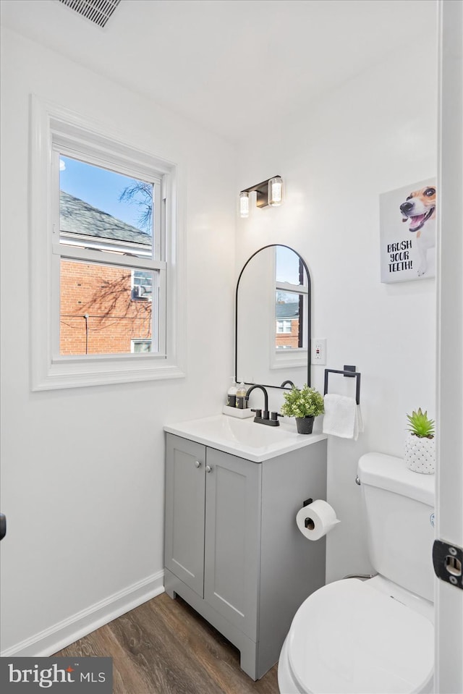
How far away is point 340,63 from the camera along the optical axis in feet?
5.51

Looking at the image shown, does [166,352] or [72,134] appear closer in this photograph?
[72,134]

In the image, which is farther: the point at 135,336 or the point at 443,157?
the point at 135,336

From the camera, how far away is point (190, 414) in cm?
215

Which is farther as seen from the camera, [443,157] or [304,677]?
[304,677]

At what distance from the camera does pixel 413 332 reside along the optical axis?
157 cm

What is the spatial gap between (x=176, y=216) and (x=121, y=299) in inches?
21.8

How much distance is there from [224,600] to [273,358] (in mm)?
1179

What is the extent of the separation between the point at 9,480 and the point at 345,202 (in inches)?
75.1

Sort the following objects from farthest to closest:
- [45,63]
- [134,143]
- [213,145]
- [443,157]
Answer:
[213,145]
[134,143]
[45,63]
[443,157]

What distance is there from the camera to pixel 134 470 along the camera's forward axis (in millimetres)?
1906

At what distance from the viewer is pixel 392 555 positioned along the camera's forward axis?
1.39 m

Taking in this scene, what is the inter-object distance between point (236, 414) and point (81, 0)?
1.93 m

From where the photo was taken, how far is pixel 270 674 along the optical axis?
1.54m

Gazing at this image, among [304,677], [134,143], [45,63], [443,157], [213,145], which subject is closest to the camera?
[443,157]

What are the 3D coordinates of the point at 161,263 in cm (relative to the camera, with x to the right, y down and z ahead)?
(-39, -47, 211)

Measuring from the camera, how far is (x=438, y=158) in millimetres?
576

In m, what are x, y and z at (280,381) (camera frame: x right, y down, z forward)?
(0.27, 0.19, 2.10)

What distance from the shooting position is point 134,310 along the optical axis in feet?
6.73

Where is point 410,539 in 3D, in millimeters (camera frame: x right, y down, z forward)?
(634, 681, 1341)

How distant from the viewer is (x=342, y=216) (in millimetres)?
1826

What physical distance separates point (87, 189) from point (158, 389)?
107 centimetres

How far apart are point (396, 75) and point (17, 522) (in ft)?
8.03
